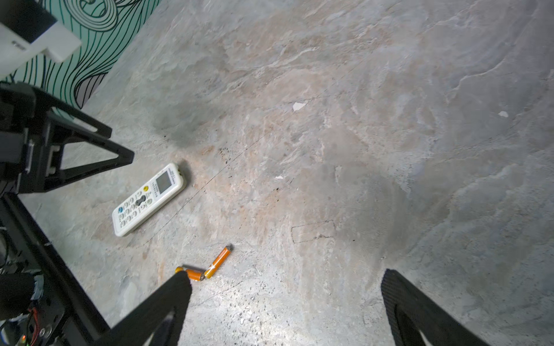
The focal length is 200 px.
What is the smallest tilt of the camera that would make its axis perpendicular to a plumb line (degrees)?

63

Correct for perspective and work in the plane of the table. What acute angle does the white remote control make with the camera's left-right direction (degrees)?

33

